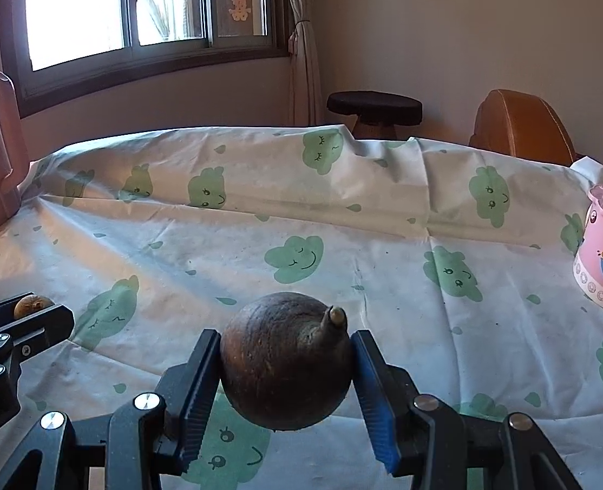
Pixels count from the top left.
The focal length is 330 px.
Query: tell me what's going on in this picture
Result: a black gripper is holding a dark brown round object with a stubby stem over a table covered in a white cloth with green cartoon shapes, with a window, a stool and a brown chair back behind it.
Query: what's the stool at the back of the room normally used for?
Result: sitting on
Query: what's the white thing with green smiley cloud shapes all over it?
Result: it's a cloth covering the table.
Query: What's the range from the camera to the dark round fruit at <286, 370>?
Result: Around 9.1 cm
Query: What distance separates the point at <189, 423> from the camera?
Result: Around 6.8 cm
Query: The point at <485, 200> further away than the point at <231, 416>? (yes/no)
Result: Yes
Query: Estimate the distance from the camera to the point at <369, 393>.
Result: Around 8.6 cm
